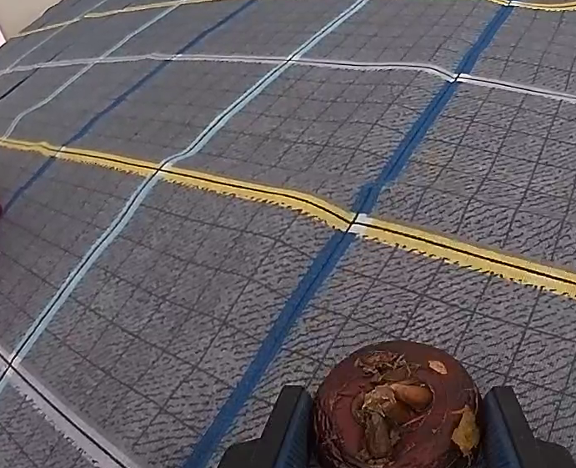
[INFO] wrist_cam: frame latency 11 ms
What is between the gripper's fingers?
A round, dark reddish-brown fruit is between the gripper's fingers.
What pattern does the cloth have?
It has a grid of crossing coloured stripes and thin dark lines on grey.
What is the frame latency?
The frame latency is 11 ms.
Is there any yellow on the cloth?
Yes, the cloth has yellow stripes.
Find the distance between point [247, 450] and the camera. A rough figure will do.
4 inches.
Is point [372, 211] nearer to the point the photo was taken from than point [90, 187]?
Yes.
